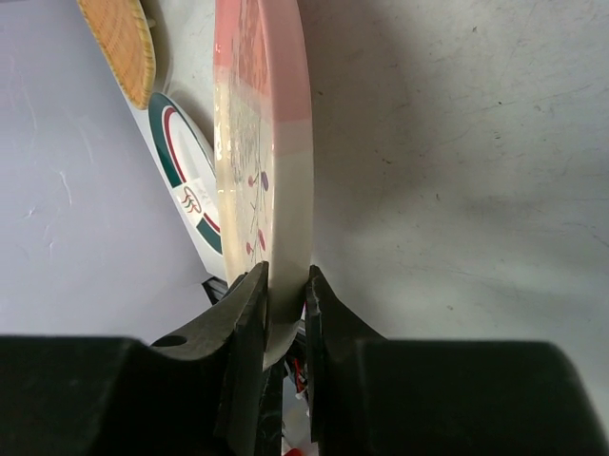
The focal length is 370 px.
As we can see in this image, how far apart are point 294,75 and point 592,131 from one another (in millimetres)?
94

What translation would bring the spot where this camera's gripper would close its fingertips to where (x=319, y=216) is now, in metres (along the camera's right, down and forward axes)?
(0.017, -0.030, 0.126)

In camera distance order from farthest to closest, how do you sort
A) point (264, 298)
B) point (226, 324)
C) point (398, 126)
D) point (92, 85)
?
point (92, 85) > point (398, 126) > point (264, 298) > point (226, 324)

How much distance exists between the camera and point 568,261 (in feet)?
0.46

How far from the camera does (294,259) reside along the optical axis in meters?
0.12

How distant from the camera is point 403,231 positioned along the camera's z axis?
207 millimetres

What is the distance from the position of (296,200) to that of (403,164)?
89 millimetres

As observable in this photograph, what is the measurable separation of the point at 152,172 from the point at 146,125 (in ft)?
0.40

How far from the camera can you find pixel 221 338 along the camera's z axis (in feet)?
0.25

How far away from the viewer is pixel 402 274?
0.738 ft

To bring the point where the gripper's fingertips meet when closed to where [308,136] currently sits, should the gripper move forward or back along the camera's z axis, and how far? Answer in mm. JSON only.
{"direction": "back", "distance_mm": 38}

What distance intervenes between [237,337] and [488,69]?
0.12 meters

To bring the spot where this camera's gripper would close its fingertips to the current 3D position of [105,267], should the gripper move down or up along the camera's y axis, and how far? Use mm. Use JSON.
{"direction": "down", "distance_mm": 44}

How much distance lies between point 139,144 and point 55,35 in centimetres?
20.9

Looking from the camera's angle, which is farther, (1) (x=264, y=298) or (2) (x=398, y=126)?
(2) (x=398, y=126)

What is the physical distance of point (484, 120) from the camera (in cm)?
14.1

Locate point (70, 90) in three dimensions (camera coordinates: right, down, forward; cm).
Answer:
(-39.6, -24.2, 62.3)

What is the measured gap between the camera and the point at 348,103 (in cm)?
19.7

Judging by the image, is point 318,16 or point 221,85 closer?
point 318,16

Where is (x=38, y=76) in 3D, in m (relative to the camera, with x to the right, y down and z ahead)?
(-0.434, -0.257, 0.600)

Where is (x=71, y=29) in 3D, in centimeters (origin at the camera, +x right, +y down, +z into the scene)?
(-39.2, -34.3, 61.9)

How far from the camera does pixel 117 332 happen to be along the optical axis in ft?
2.21

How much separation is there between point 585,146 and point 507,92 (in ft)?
0.10

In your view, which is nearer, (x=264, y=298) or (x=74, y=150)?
(x=264, y=298)

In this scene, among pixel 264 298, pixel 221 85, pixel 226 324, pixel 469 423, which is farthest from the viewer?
pixel 221 85

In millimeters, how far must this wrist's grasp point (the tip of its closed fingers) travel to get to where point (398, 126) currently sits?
89

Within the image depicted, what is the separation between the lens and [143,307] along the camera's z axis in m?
0.70
